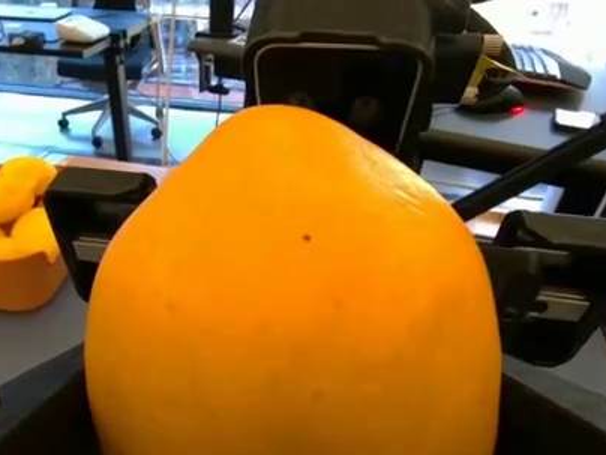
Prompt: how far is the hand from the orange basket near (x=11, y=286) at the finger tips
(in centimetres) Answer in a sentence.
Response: The orange basket lies roughly 44.4 centimeters from the fingertips.

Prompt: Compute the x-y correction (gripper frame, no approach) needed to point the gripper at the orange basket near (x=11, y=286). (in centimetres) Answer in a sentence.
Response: In the gripper frame, pointing the fingers straight at the orange basket near (x=11, y=286) calls for a shift of 24.0 centimeters left and 11.9 centimeters down.

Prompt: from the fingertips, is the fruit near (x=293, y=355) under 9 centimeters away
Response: yep

